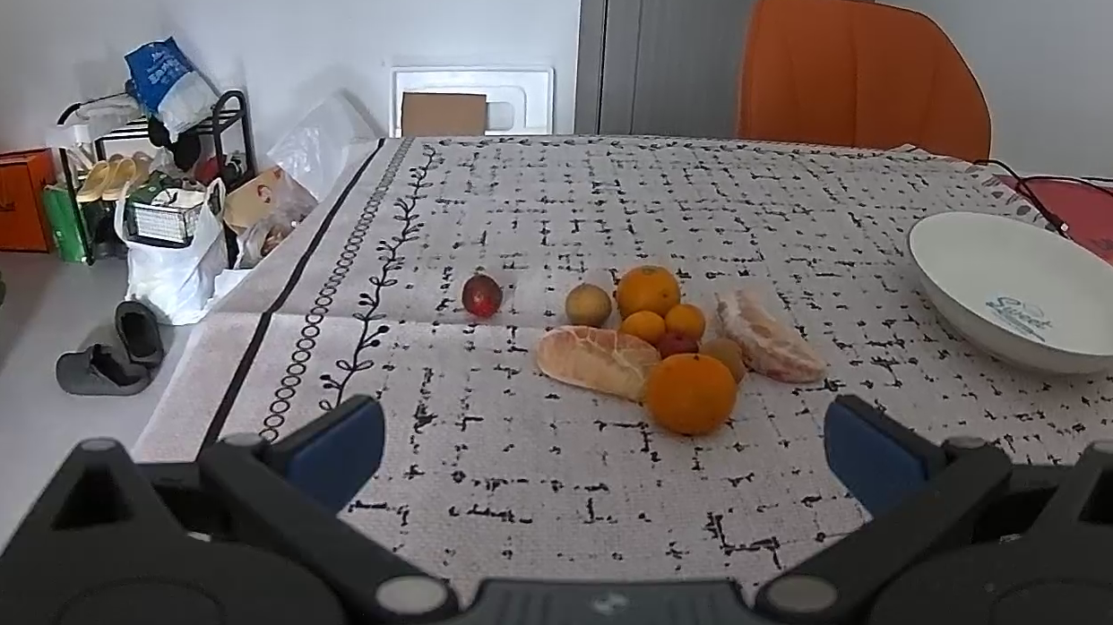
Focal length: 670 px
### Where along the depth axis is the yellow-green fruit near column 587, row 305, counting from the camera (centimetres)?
38.6 cm from the camera.

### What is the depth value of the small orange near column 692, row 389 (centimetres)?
Looks like 30.8 cm.

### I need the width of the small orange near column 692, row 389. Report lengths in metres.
0.043 m

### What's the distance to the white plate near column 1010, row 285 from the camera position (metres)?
That's 0.456 m.

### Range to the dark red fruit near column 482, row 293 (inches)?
The depth is 15.1 in.

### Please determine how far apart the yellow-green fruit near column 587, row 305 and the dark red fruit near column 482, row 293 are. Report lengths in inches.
roughly 2.4 in

